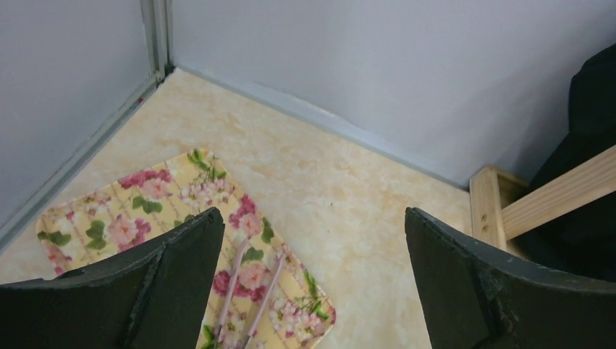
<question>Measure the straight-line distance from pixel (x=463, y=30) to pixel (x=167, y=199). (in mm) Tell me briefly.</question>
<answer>~450 mm</answer>
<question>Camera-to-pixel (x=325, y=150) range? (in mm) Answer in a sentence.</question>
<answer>It's 537 mm away.</answer>
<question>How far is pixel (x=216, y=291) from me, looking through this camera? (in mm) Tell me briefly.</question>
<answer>Somewhere near 355 mm.</answer>
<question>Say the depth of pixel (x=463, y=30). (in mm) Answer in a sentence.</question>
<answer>The depth is 420 mm.</answer>
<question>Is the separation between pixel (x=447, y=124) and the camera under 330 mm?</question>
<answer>no</answer>
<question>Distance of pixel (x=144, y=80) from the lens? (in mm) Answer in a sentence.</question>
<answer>Pixel (x=144, y=80) sits about 528 mm away.</answer>
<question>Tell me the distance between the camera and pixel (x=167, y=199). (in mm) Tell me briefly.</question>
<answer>Around 398 mm.</answer>
